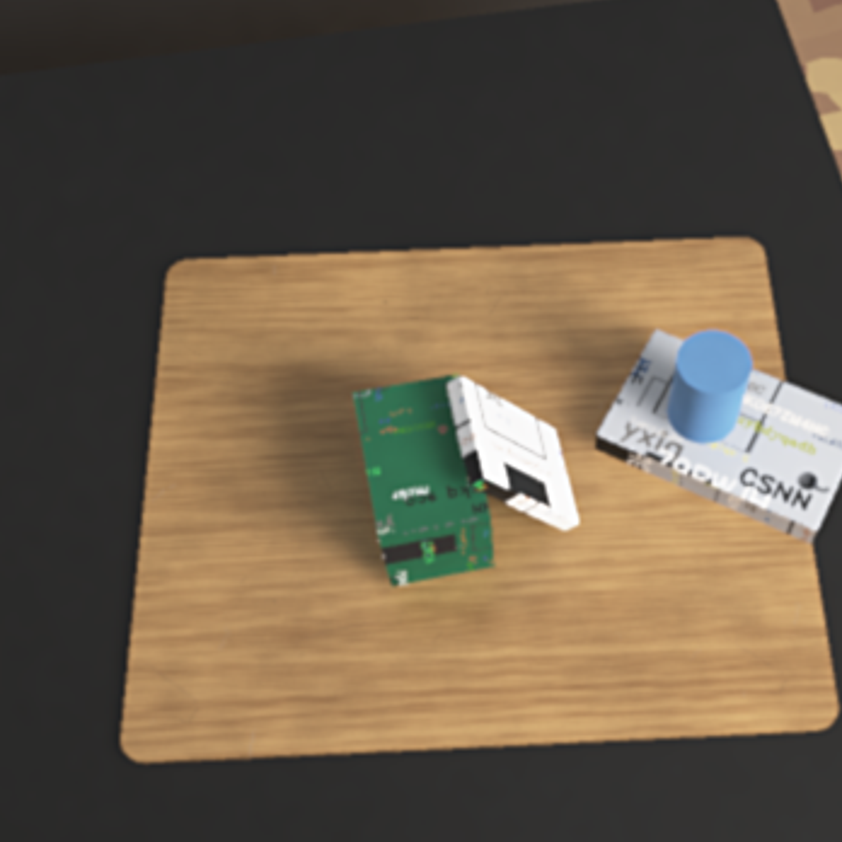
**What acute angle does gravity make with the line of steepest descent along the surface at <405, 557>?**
~0 deg

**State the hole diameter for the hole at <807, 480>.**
~0.4 inches

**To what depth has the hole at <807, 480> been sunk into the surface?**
~0.5 inches

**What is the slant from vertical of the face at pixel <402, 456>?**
~90 deg

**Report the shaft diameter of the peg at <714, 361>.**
~1.3 inches

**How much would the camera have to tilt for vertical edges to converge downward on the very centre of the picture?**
~31 deg

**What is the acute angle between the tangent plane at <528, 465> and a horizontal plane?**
~55 deg

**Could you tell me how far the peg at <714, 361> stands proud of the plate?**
~1.7 inches

